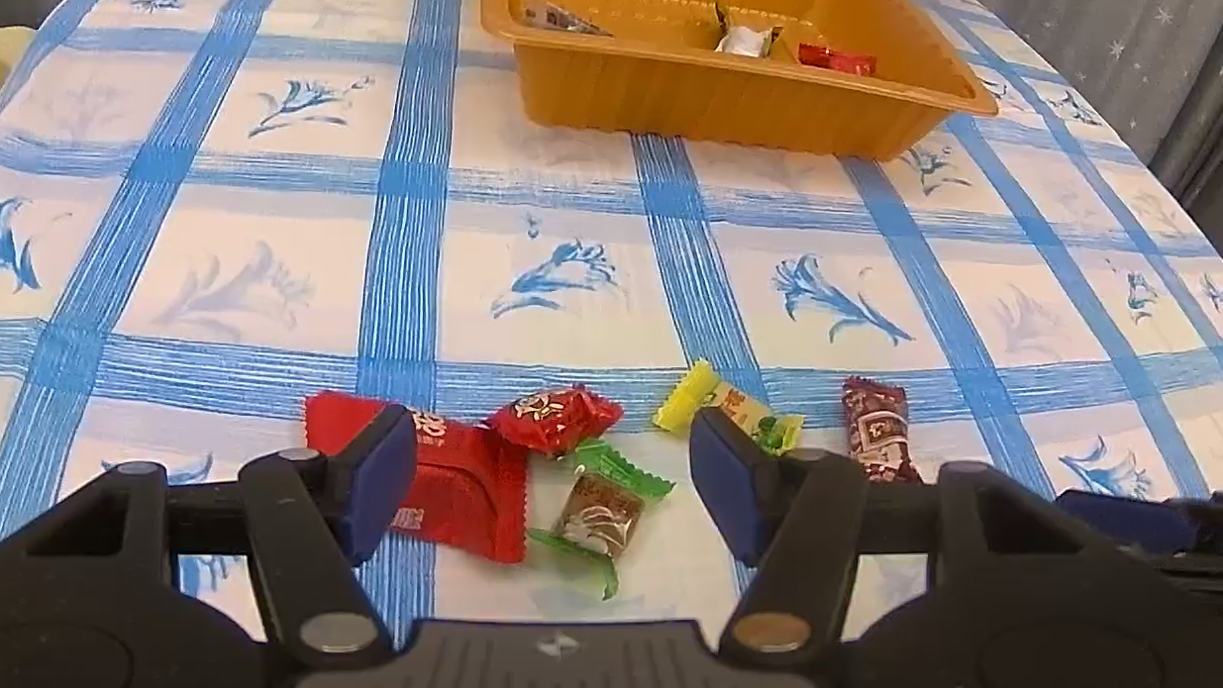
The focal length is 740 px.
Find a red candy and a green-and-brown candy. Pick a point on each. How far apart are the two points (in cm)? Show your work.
Red candy: at (557, 418), depth ≈ 20.9 cm
Green-and-brown candy: at (601, 512), depth ≈ 19.4 cm
Gap across the image ≈ 2.7 cm
Depth gap = 20.9 − 19.4 = 1.5 cm
Total distance = √(gap across the image² + depth gap²) = √(2.7² + 1.5²) = 3.1 cm
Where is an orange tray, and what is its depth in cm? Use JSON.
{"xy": [735, 111], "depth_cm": 34.7}
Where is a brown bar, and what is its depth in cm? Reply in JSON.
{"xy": [878, 433], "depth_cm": 22.9}
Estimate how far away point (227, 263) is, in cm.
25.6
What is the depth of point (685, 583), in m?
0.195
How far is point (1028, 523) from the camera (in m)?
0.073
